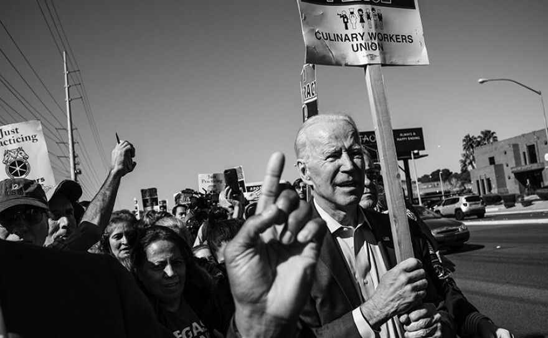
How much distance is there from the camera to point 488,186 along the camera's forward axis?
60.3 meters

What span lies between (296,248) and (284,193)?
5.7 inches

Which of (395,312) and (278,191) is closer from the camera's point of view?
(278,191)

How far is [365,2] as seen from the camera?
8.16 feet

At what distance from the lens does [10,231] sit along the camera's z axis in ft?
6.96

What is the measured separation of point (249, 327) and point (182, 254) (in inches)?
75.6

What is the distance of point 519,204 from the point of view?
3600 cm

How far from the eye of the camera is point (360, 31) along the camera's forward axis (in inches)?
97.9

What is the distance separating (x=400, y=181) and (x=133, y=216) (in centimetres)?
326

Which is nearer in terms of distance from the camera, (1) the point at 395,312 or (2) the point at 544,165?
(1) the point at 395,312

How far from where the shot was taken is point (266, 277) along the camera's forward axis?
107cm

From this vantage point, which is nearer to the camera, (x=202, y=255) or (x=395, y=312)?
(x=395, y=312)

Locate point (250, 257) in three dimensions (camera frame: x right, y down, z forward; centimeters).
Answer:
(-6, 21, 106)

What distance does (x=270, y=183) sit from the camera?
1071 mm

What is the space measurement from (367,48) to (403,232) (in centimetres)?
103

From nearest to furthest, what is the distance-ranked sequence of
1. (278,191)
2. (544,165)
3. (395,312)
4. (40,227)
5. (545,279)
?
(278,191) < (395,312) < (40,227) < (545,279) < (544,165)

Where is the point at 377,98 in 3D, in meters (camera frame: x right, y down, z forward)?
(0.56, -0.38, 2.38)

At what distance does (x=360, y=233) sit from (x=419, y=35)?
1227 mm

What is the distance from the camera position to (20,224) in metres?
2.14

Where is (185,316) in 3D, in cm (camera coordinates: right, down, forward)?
(-53, 88, 264)

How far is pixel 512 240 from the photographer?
43.6ft

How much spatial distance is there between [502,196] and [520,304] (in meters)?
36.2

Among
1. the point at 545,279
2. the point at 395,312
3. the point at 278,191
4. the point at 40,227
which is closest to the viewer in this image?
the point at 278,191
